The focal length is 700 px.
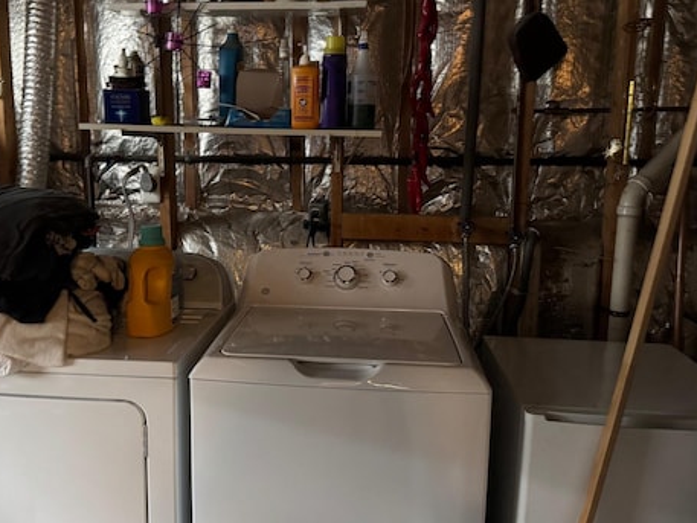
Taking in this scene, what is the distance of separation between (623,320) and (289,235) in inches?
45.2

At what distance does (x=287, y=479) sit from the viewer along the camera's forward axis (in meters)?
1.46

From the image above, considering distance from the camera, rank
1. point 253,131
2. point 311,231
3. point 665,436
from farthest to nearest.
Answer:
point 311,231 > point 253,131 > point 665,436

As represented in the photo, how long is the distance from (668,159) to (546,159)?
48 centimetres

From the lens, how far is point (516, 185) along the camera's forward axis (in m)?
2.33

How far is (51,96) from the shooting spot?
2417 mm

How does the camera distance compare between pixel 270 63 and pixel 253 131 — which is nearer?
pixel 253 131

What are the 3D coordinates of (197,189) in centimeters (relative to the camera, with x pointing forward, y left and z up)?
(267, 58, 28)

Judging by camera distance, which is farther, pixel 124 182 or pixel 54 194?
pixel 124 182

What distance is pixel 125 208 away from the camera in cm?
270

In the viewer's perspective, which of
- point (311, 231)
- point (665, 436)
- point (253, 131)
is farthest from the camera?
point (311, 231)

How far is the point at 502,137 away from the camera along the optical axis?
2580 millimetres

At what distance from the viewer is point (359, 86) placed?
201 centimetres

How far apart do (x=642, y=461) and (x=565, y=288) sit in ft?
3.93

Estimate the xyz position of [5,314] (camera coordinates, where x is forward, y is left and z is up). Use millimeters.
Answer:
(1449, 730, -114)

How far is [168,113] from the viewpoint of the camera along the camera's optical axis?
87.2 inches

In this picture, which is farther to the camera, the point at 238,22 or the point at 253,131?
the point at 238,22

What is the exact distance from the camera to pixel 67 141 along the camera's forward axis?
2691 millimetres

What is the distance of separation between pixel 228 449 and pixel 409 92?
151 centimetres

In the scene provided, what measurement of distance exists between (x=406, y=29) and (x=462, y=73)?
0.26m

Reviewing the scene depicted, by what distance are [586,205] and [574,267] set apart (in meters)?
0.24

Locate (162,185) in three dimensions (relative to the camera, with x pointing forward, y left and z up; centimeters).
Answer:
(233, 63, 26)

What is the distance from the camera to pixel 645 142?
253 cm
